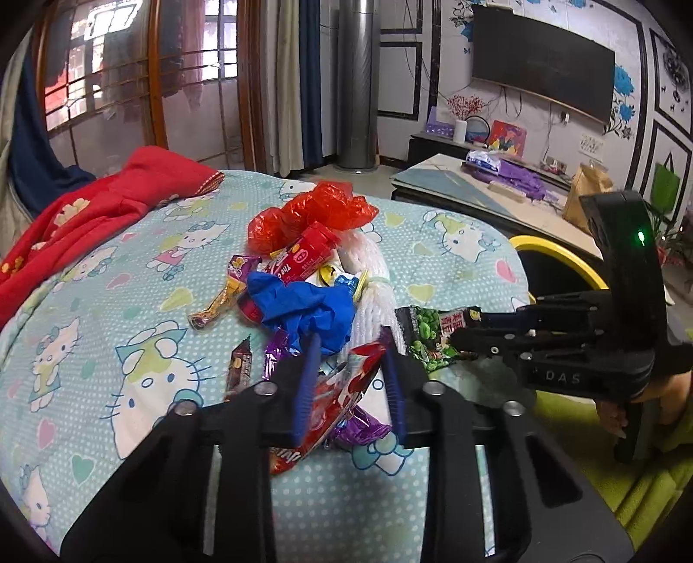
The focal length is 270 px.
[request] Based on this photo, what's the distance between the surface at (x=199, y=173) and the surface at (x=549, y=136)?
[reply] 238.7 cm
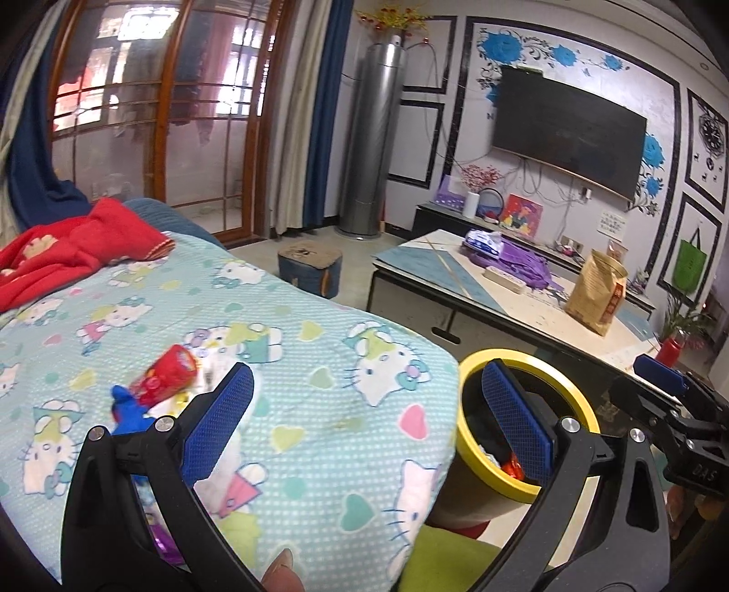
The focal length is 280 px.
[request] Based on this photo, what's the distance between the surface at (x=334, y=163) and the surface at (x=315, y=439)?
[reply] 245.8 cm
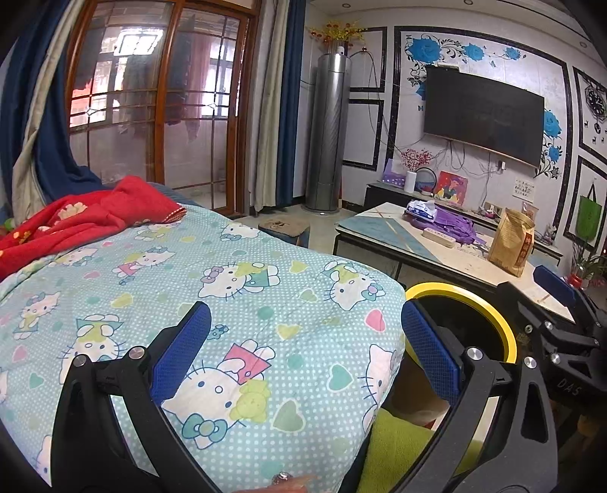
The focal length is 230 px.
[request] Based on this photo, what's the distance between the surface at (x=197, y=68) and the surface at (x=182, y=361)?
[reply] 222.9 cm
